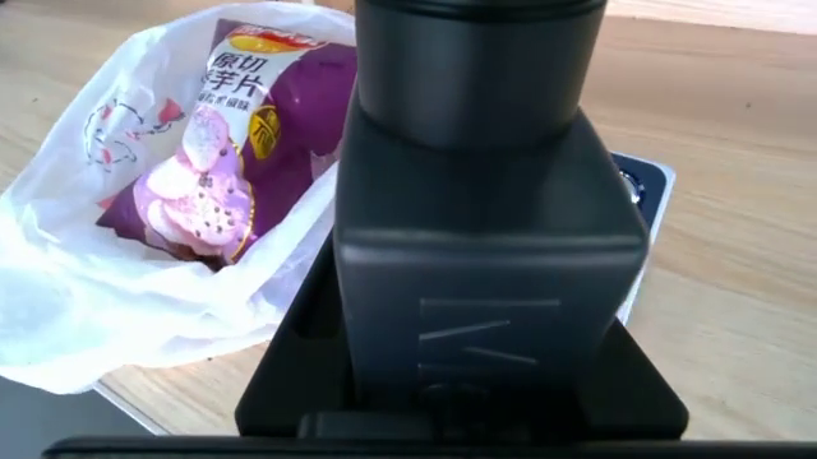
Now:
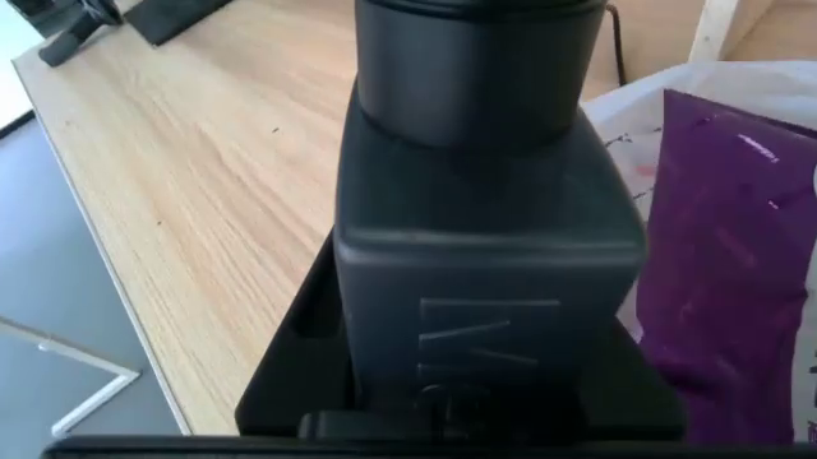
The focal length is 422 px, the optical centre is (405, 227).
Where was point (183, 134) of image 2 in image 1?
out of view
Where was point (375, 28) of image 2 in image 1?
on the gripper
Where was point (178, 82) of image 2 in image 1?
out of view
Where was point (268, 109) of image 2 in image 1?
[29, 88]
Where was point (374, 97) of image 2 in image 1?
on the gripper
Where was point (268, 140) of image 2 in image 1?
[29, 108]
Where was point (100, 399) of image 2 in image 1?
out of view
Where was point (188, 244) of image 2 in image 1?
out of view
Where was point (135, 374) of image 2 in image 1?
out of view
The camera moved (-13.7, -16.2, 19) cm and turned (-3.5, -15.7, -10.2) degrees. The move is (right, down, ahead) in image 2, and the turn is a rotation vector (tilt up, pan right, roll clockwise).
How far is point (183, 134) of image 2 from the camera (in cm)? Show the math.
In image 1: out of view, so can't triangulate
Estimated depth ≈ 46.9 cm
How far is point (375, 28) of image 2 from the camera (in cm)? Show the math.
In image 1: it moves with the camera, so can't triangulate
Estimated depth ≈ 5.6 cm
